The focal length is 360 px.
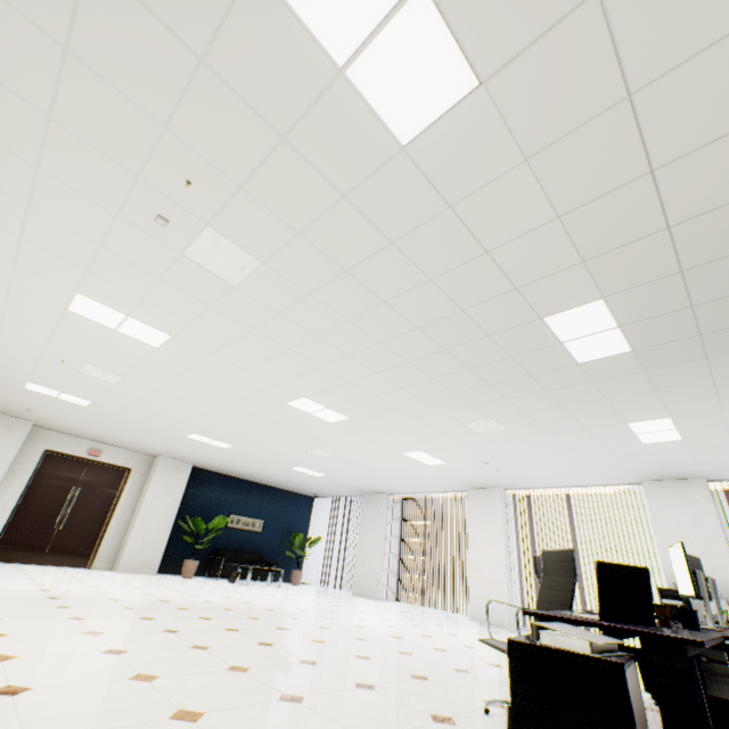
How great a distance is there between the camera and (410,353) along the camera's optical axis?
13.5 ft

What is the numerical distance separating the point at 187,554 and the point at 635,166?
13040 mm

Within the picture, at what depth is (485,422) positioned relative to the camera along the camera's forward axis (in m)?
5.63

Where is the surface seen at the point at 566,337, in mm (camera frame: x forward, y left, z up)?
(3525, -1955, 259)

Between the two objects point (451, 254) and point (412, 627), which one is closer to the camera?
point (451, 254)

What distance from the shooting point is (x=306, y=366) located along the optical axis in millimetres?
4664

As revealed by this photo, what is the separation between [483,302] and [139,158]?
9.05ft

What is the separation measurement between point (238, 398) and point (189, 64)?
4.71m

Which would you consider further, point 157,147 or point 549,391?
point 549,391

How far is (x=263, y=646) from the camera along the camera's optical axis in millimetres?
3857

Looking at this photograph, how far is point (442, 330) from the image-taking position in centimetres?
366

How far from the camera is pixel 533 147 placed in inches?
79.8

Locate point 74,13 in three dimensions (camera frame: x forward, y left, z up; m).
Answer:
(1.73, 1.37, 1.67)

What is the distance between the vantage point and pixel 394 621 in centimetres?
687

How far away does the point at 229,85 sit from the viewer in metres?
1.93

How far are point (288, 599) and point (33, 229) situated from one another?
8.20 meters

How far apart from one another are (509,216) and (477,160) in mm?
482

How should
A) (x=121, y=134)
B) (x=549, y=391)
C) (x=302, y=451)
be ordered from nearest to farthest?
(x=121, y=134) → (x=549, y=391) → (x=302, y=451)

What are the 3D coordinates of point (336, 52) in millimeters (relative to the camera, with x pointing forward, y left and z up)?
(1750, 134, 1496)

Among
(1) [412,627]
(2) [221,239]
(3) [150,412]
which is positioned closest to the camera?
(2) [221,239]

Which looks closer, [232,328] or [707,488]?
[232,328]

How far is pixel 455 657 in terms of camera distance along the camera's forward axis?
4.46 metres

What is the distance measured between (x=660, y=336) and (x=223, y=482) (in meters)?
12.3
